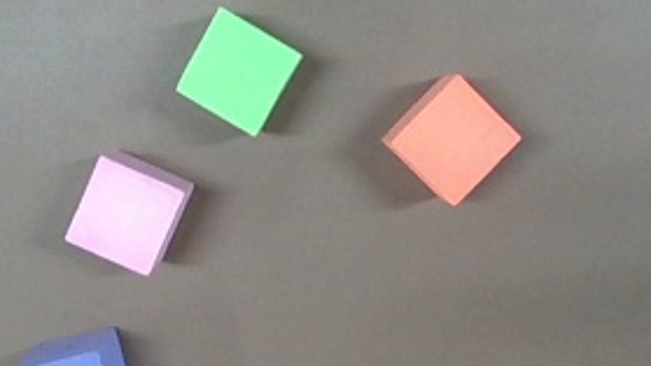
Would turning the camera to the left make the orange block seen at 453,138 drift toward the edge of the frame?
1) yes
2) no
1
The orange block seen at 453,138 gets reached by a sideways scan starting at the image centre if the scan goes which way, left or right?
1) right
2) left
1
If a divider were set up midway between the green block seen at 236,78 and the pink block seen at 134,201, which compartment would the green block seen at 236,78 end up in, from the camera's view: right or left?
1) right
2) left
1
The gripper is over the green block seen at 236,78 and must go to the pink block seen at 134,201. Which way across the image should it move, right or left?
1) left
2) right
1
